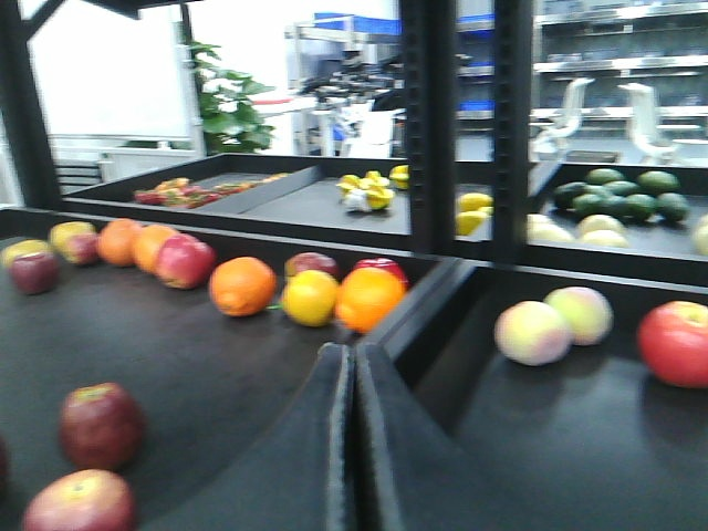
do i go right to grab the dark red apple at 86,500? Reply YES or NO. NO
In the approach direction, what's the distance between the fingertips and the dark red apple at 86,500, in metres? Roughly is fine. 0.21 m
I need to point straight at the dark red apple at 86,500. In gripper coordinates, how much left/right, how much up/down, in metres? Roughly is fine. left: 0.19 m / down: 0.24 m
